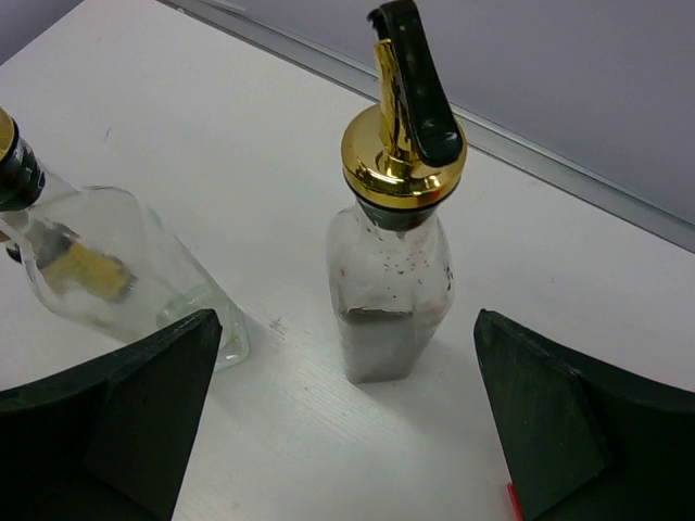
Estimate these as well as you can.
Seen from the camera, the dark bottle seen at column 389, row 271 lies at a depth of 155 mm.
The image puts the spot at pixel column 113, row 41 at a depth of 514 mm.
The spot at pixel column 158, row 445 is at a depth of 104 mm.
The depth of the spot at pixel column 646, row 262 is 371 mm.
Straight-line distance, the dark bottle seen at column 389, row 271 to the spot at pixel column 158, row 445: 90 mm.
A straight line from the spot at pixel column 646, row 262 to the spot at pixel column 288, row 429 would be 336 mm long.
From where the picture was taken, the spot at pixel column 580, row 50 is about 330 mm away.
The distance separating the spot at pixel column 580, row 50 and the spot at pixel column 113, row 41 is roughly 510 mm.
